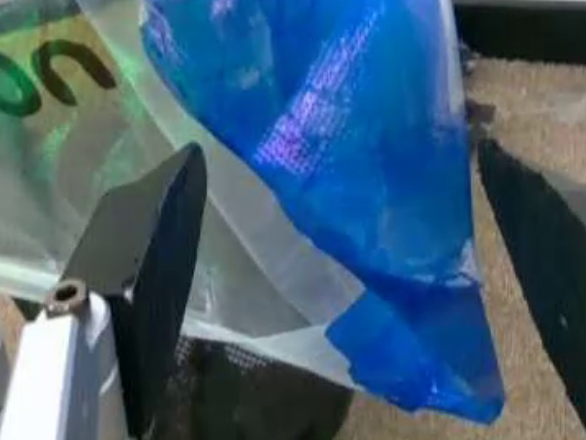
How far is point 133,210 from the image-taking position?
0.104 m

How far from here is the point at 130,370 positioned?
90mm

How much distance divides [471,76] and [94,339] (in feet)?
1.692

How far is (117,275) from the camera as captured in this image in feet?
0.293

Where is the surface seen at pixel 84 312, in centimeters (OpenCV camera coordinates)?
(-3.2, 1.1, 8.2)

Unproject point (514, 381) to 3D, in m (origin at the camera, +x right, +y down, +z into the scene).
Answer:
(0.145, 0.079, 0.353)

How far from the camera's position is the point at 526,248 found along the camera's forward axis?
12.0 centimetres

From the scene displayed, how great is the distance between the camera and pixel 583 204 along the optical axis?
10.3 centimetres

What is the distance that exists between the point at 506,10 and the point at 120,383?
0.522 m

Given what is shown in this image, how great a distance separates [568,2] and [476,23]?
3.32 inches

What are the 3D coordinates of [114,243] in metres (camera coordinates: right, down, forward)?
(-0.032, 0.003, 0.096)

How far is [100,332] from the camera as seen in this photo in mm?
82

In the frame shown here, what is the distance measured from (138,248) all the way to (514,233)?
8.4 centimetres

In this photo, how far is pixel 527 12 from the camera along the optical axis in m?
0.510

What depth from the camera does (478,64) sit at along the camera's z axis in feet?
1.777

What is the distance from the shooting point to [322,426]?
350 millimetres
